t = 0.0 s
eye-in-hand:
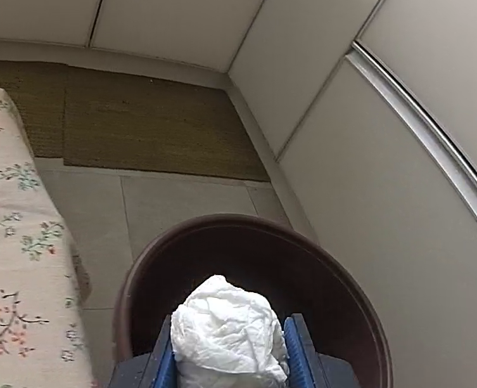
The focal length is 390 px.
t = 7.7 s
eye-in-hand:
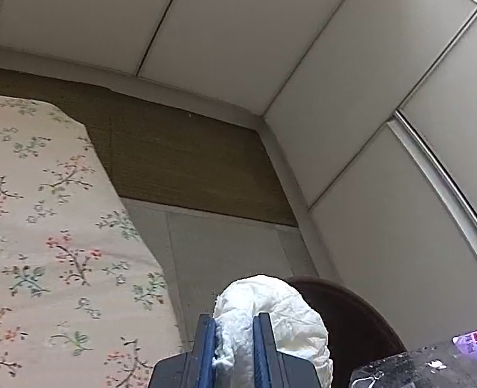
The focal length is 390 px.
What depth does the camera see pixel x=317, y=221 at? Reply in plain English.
I'd estimate 90.0 cm.

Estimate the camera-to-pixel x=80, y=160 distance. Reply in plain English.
It's about 43.1 cm away.

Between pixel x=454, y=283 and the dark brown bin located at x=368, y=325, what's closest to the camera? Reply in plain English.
Looks like the dark brown bin located at x=368, y=325.

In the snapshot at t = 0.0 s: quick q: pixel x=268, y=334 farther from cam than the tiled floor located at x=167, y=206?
no

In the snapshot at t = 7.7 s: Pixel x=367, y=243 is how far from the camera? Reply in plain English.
I'd say 75.7 cm.

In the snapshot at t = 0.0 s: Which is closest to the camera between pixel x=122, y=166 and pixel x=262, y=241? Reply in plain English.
Looks like pixel x=262, y=241.

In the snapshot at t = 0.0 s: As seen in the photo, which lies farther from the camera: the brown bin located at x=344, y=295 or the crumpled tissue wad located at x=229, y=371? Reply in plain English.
Farther: the brown bin

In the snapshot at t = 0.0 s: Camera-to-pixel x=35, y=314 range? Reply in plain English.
Approximately 25.9 cm.

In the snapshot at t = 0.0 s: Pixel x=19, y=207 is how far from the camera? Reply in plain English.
Pixel x=19, y=207 sits about 32.0 cm away.

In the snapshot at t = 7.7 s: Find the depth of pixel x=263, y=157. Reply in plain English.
Maybe 117.7 cm.

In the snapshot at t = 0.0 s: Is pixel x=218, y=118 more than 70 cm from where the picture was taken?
yes

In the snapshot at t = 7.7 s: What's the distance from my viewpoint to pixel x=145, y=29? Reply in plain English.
89.1 cm or so.

